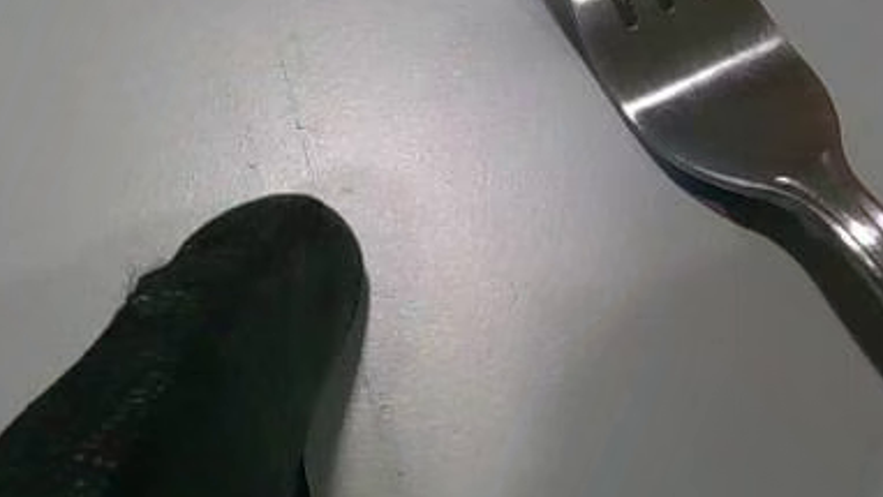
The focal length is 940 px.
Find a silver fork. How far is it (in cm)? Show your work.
Location: (685, 49)
Opposite edges: (650, 150), (811, 69)
Size in pixels = sqrt((811 - 650)^2 + (150 - 69)^2) = 180 px
Real size: about 2.2 cm
Distance from the camera = focal length * real size / size in pixels = 940 * 2.2 / 180 = 11.5 cm
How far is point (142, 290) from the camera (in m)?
0.076
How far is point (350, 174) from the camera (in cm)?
11.5
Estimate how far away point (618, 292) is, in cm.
11.0
